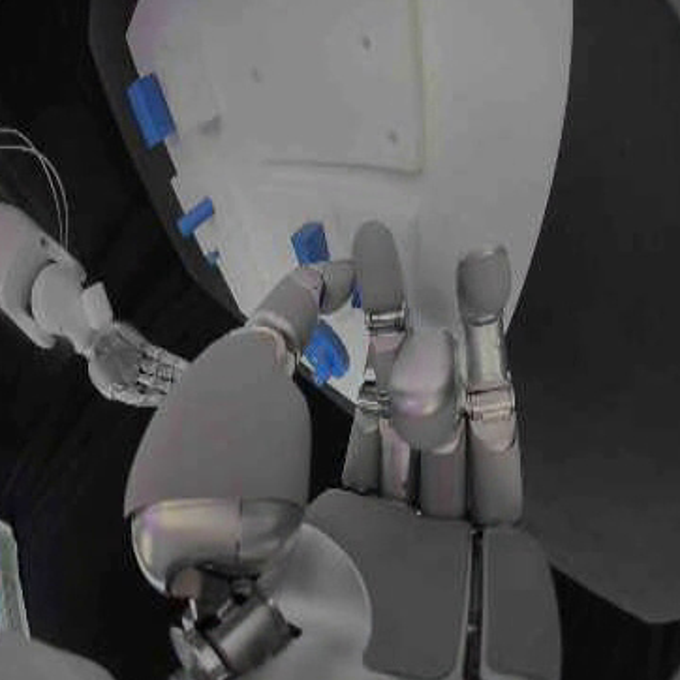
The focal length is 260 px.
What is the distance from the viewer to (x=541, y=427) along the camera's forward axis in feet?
0.44

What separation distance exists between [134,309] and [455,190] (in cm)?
164.2

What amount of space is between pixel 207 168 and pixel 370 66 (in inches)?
7.86

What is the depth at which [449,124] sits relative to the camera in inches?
3.04

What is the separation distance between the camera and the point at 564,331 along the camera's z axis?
9.3 centimetres

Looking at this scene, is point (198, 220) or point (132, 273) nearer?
point (198, 220)

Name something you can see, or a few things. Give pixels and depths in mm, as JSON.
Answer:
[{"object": "small blue peg", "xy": [325, 355], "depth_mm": 237}]

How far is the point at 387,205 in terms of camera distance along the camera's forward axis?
114mm

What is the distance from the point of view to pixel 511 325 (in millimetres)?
116

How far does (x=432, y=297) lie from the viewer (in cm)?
13.0

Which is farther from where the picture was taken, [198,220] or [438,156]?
[198,220]

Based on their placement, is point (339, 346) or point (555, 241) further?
point (339, 346)

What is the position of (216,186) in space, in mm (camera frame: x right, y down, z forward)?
(-117, -117, 210)

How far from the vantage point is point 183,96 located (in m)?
0.14

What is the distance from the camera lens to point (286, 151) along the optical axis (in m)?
0.13

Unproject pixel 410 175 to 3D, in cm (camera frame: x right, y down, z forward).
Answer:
(3.1, -5.7, 10.0)

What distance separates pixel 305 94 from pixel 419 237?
0.08 metres

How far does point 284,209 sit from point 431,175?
0.11 meters
